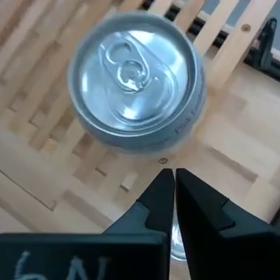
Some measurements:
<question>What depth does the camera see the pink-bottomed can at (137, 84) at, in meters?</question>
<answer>0.138</answer>
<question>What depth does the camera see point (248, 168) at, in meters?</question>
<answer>0.364</answer>
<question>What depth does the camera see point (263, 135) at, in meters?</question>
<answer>0.365</answer>
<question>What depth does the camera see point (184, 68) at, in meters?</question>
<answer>0.137</answer>
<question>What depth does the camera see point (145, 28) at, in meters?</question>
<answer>0.139</answer>
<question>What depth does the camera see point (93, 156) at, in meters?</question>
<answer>0.231</answer>
